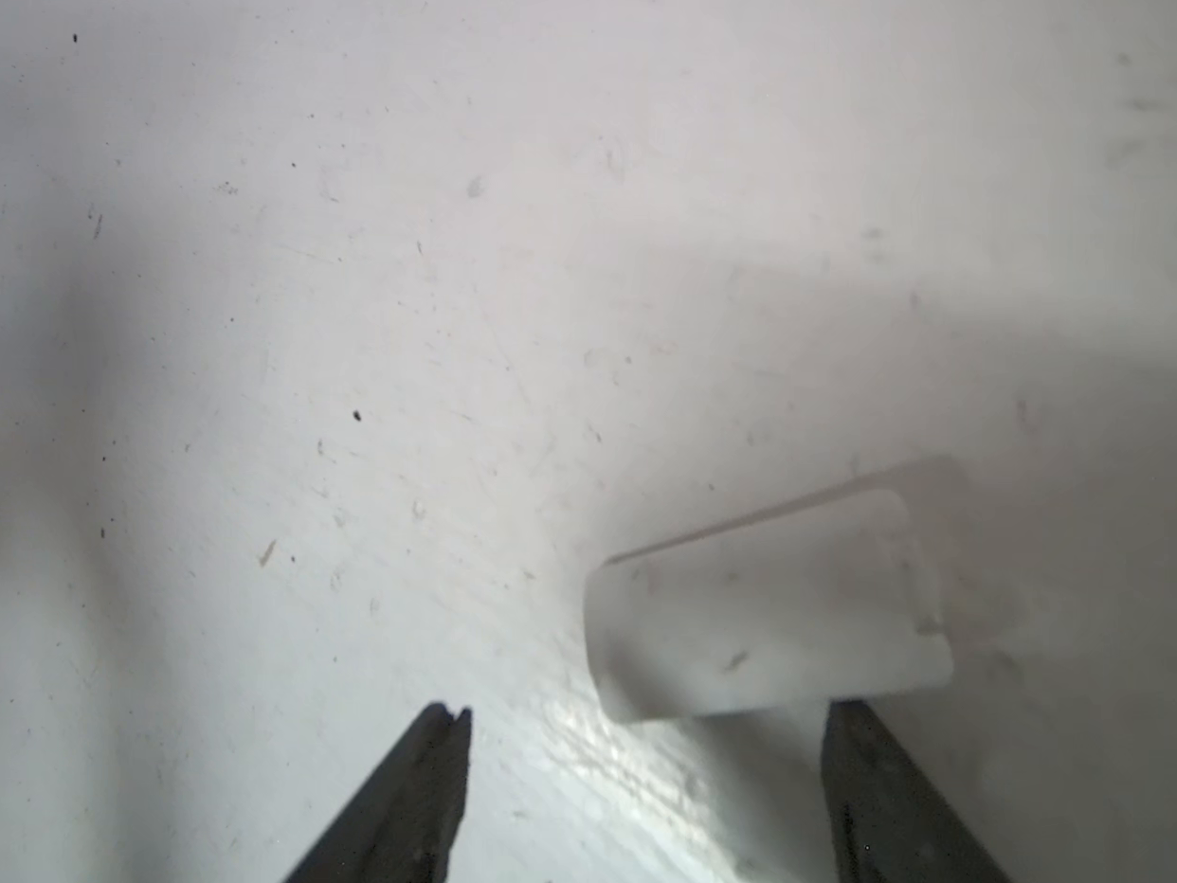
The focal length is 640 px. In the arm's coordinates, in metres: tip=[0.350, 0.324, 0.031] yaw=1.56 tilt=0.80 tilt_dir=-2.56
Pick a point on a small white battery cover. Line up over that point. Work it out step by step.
Small white battery cover: pixel (763, 606)
Spot straight below the gripper: (682, 704)
Error right in the image ≈ 0.015 m
Error up in the image ≈ 0.016 m
Image right, in the arm's axes = (cos(yaw), sin(yaw)) = (cos(1.56), sin(1.56)) = (0.011, 1.000)
Image up, in the arm's axes = (-sin(yaw), cos(yaw)) = (-1.000, 0.011)
Move = error right × image right + error up × image up = 0.015 × (0.011, 1.000) + 0.016 × (-1.000, 0.011) = (-0.016, 0.015) m
New position = tip + move = (0.350, 0.324) + (-0.016, 0.015) = (0.334, 0.339) m
Length of the move = √((-0.016)² + 0.015²) = 0.022 m
Lined up before moving (within 0.02 m)? 0.022 ≥ 0.02, so no
